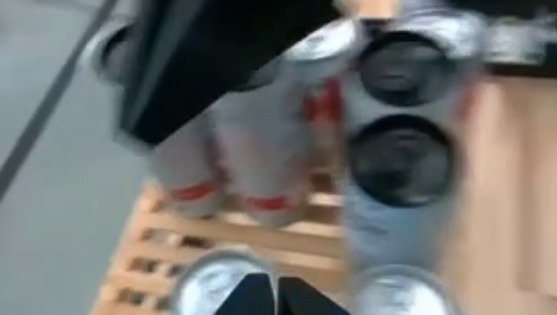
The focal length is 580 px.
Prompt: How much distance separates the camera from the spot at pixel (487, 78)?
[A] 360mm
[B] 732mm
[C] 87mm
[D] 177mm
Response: B

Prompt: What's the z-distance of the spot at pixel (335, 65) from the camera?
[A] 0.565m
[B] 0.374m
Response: B

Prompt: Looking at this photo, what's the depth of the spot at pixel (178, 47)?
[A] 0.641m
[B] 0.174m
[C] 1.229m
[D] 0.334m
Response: B

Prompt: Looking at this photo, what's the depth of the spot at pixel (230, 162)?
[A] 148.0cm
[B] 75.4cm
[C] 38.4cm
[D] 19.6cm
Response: C

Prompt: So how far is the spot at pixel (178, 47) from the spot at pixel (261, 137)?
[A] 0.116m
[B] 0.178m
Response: B

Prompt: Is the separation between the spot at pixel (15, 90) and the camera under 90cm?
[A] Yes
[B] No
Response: B

